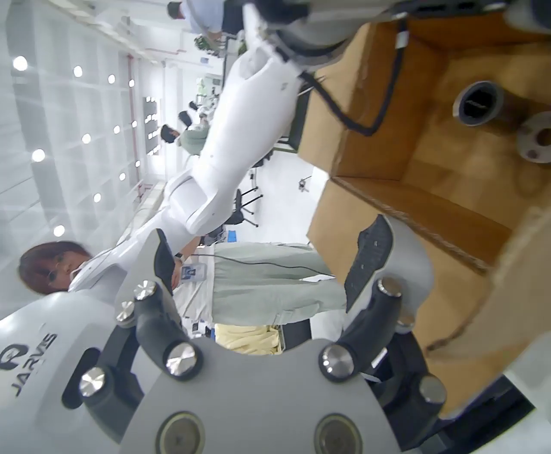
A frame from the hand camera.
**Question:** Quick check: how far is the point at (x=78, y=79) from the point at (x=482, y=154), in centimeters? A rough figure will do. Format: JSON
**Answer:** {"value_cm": 585}

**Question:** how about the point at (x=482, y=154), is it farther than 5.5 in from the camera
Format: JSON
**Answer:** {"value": true}

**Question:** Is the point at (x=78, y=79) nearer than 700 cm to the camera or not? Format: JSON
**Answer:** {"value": true}

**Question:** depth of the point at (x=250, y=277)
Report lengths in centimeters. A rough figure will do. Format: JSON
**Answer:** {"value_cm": 81}

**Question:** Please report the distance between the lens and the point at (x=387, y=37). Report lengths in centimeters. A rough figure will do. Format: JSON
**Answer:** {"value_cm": 27}

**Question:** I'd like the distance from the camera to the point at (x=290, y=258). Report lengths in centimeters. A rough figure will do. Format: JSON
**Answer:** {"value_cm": 85}

